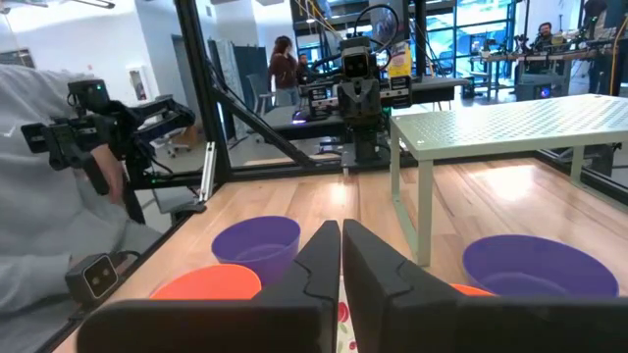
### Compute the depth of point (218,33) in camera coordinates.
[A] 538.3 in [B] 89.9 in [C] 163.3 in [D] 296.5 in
[C] 163.3 in

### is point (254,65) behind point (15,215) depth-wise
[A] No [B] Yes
[B] Yes

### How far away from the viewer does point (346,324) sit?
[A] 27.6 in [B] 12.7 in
[B] 12.7 in

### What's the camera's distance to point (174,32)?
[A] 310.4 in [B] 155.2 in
[B] 155.2 in

